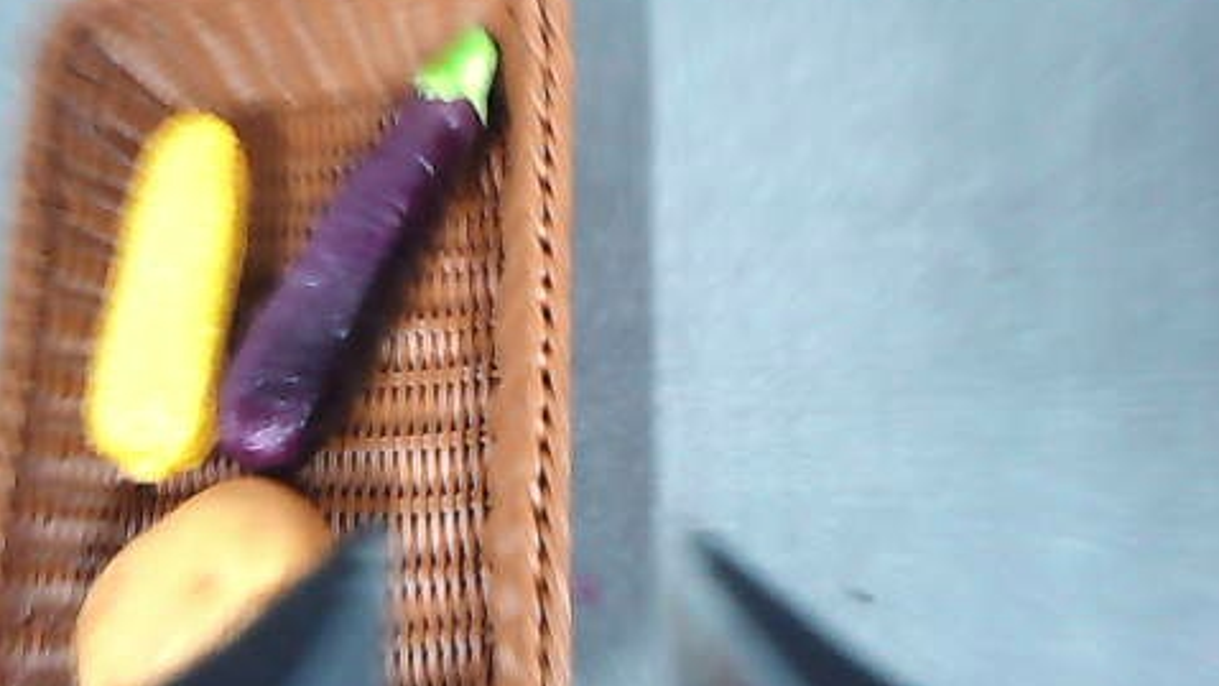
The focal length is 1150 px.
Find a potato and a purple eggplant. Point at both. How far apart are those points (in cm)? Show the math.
Potato: pixel (182, 590), depth ≈ 33.8 cm
Purple eggplant: pixel (312, 335), depth ≈ 37.0 cm
Gap across the image ≈ 8.1 cm
Depth gap = 37.0 - 33.8 = 3.2 cm
Total distance = √(gap across the image² + depth gap²) = √(8.1² + 3.2²) = 8.7 cm
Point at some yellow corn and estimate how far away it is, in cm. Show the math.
Position in the image: (177, 266)
Edges: (140, 480), (195, 112)
Span in the image = √((195 - 140)² + (480 - 112)²) = 372 px
Actual span ≈ 13.1 cm
Distance from the camera = focal length · actual span / span in the image = 1150 · 13.1 / 372 = 40.5 cm
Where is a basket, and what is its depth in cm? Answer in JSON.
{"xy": [302, 42], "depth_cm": 41.6}
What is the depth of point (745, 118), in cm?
41.7
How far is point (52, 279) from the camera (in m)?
0.390
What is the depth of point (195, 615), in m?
0.335
